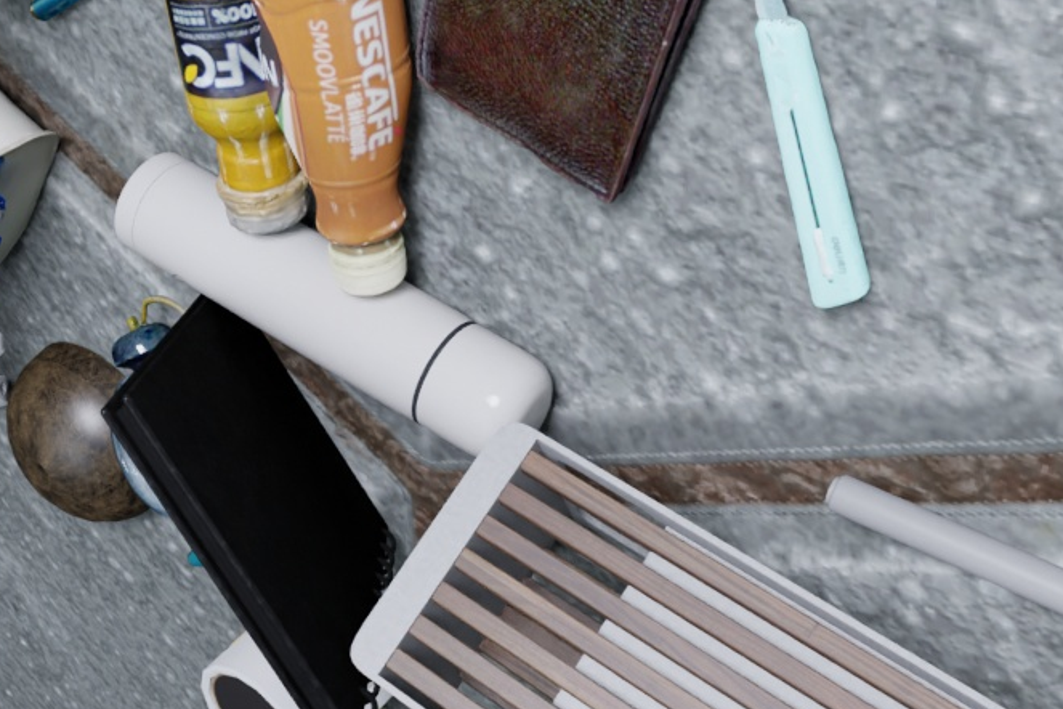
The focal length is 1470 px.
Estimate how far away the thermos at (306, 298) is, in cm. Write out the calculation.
Edge pixels: (124, 185), (542, 427)
Physical size across the view ≈ 22.0 cm
Size in the image = √((542 - 124)² + (427 - 185)²) = 483 px
Distance = focal length · physical size / size in the image = 1470 · 22.0 / 483 = 67.0 cm
